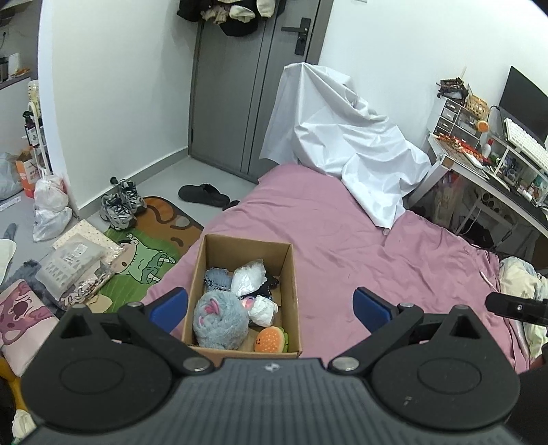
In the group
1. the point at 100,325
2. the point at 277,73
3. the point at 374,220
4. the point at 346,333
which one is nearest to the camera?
the point at 100,325

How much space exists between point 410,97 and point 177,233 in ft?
4.242

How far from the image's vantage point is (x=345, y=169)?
83.1cm

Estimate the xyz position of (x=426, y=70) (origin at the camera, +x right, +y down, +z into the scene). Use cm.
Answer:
(71.6, -72.8, 84.1)

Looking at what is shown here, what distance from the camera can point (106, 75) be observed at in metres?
0.855

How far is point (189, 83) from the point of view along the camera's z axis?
54.94 inches

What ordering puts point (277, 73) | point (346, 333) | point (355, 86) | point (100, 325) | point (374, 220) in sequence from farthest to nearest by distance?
point (277, 73)
point (355, 86)
point (374, 220)
point (346, 333)
point (100, 325)

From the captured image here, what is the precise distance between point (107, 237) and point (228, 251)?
0.934 m

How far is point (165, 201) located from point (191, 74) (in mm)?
844

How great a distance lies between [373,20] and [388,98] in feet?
1.337

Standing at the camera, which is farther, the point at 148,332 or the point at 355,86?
the point at 355,86

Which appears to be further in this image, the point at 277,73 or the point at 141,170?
the point at 141,170

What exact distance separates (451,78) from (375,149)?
0.589 m

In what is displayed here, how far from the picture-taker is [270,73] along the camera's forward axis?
1198 millimetres

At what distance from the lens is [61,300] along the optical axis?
69.7cm

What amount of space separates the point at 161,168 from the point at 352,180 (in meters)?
1.254

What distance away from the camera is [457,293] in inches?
20.87

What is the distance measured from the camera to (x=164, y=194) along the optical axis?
1.374 m

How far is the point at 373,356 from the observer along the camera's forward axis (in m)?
0.061

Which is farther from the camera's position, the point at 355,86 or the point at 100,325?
the point at 355,86

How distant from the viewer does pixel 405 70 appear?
2.926ft

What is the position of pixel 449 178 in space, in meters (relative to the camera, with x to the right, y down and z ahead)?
(0.819, -0.232, 0.942)

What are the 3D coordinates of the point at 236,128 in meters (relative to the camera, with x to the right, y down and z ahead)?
(-0.212, -0.620, 1.479)
